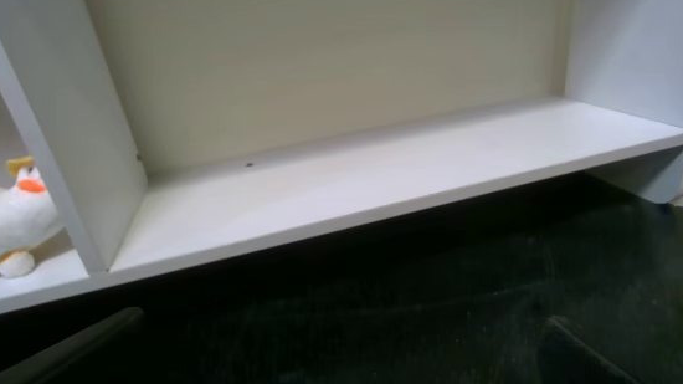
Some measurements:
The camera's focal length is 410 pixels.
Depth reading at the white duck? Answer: About 29.3 centimetres from the camera.
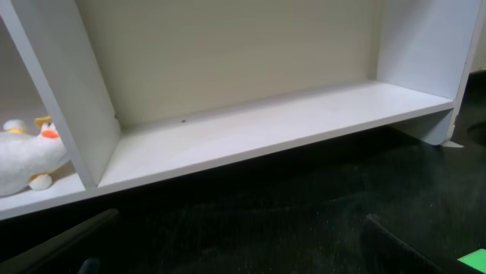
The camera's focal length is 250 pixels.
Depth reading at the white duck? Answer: About 29.3 centimetres from the camera.
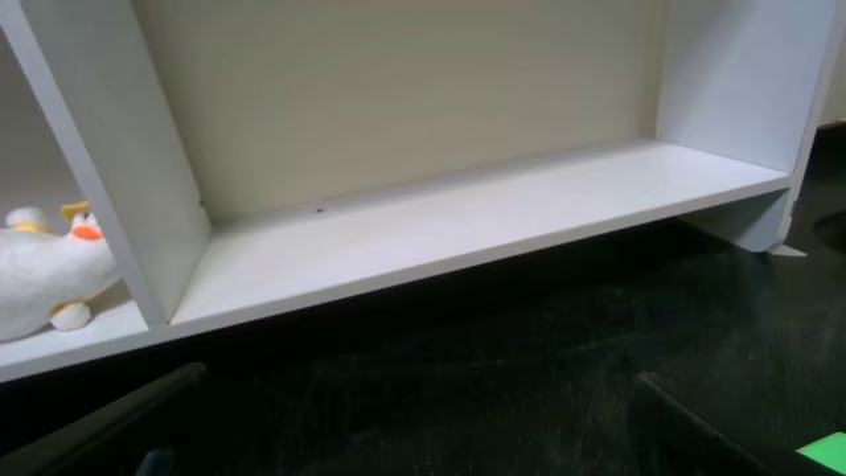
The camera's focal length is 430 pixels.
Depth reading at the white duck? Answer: About 29.3 centimetres from the camera.
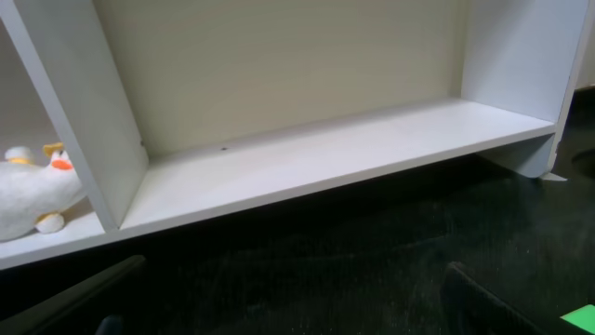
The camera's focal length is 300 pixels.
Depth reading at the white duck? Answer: About 29.3 centimetres from the camera.
